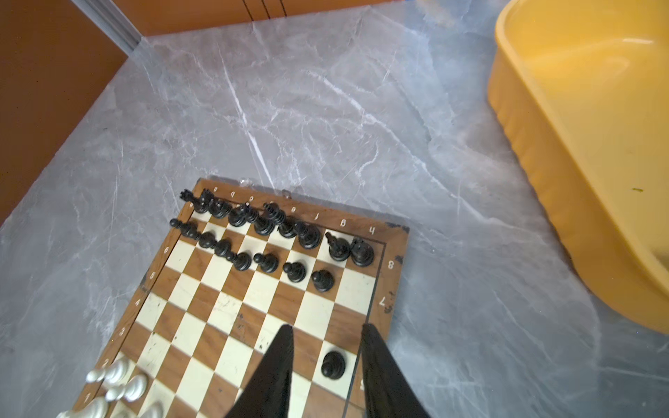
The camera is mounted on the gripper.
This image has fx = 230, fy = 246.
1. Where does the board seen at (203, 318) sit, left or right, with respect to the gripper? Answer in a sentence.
Measured against the claw, the board seen at (203, 318) lies left.
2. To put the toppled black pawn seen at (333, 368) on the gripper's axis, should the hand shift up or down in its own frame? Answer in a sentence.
To aim directly at the toppled black pawn seen at (333, 368), the end effector must shift, in its own frame, down.
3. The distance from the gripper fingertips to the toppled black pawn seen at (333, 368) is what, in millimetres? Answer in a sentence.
The straight-line distance between the gripper tips and the toppled black pawn seen at (333, 368) is 85 mm.
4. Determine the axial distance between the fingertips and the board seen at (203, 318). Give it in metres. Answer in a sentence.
The board seen at (203, 318) lies ahead of the gripper tips, along the gripper axis, by 0.079 m.
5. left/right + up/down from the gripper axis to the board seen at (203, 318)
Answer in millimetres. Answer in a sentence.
To line the gripper up with the board seen at (203, 318) in its own frame, it should move 105 mm left and 89 mm down.
